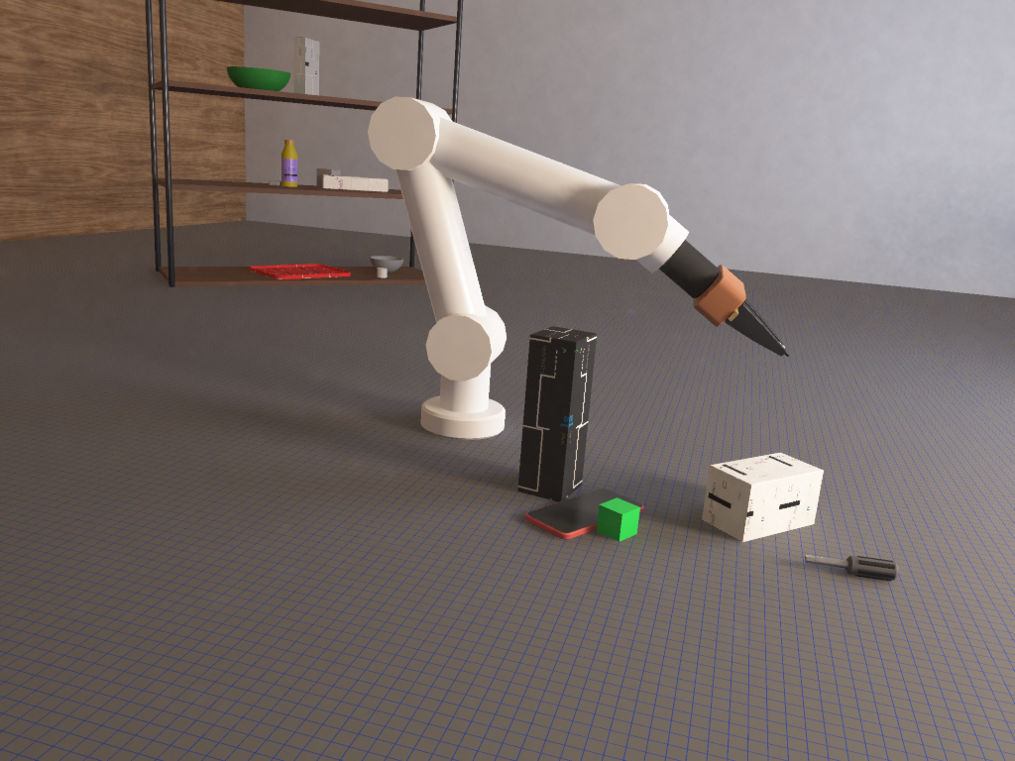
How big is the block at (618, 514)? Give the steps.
Real span ≈ 4.6 cm
Opposite edges: (615, 539), (620, 499)
Span in the image = √((620 − 615)² + (539 − 499)²) = 40 px
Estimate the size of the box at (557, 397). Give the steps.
Real span ≈ 21.8 cm
Opposite edges: (547, 498), (564, 328)
Span in the image = √((564 − 547)² + (498 − 328)²) = 171 px
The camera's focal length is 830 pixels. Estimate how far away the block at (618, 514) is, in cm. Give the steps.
Depth = focal length × real span ÷ span in the image = 830 × 4.6 ÷ 40 = 95.4 cm
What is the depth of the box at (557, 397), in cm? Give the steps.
Depth = focal length × real span ÷ span in the image = 830 × 21.8 ÷ 171 = 105.8 cm
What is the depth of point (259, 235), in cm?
375.1
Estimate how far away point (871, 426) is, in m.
1.483
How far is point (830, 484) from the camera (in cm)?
118.6
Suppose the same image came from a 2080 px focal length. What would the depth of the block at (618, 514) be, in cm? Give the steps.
Depth = focal length × real span ÷ span in the image = 2080 × 4.6 ÷ 40 = 239.2 cm
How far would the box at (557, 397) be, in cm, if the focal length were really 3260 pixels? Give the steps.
Depth = focal length × real span ÷ span in the image = 3260 × 21.8 ÷ 171 = 415.6 cm
